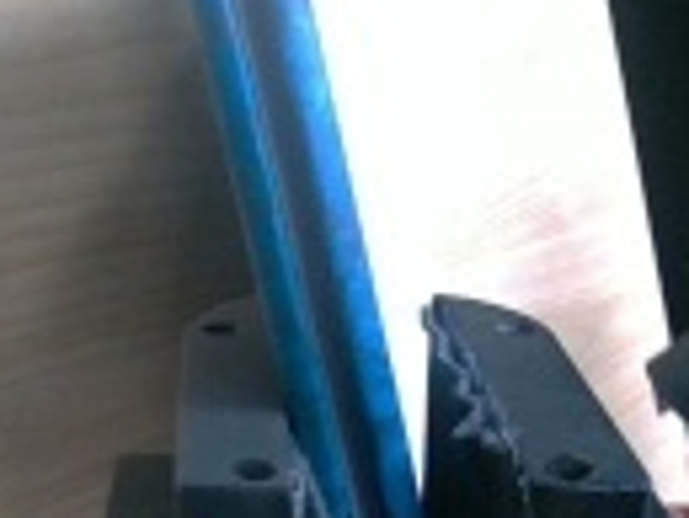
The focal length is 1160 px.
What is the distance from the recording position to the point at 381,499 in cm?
9.5

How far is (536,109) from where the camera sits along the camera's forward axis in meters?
0.520

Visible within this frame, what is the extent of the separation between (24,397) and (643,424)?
1.277 ft

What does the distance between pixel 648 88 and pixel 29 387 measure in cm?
98.1

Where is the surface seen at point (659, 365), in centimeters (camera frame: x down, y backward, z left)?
(3.7, -40.3, -10.6)

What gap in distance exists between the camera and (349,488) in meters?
0.095

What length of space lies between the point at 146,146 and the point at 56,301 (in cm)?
5.5

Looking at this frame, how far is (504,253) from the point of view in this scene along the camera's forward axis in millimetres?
473

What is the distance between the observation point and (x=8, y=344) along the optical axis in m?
0.251

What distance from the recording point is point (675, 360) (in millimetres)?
401

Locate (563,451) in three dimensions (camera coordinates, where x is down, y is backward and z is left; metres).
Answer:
(0.014, -0.086, -0.016)

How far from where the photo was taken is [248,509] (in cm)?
8.3

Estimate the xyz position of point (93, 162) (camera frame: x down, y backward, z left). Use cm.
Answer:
(-2.3, -28.3, 6.2)

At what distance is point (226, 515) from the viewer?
8.3 centimetres

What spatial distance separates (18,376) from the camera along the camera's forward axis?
25.2cm
